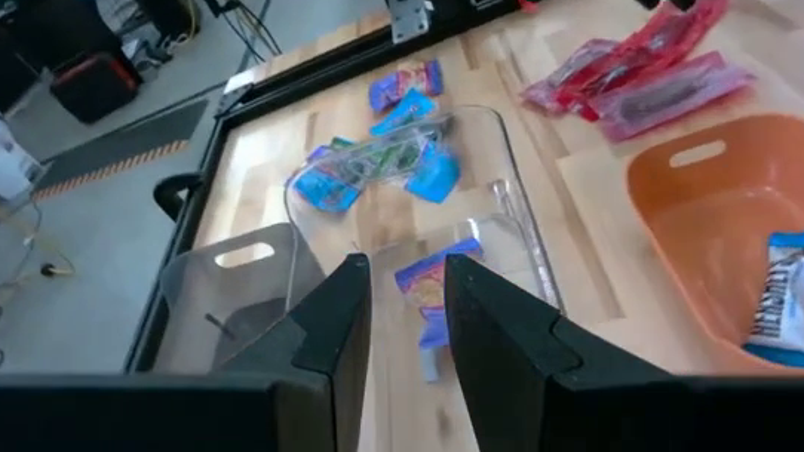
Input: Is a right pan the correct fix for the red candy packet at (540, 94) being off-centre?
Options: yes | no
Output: yes
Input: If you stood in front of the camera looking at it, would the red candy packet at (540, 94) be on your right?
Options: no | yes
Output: no
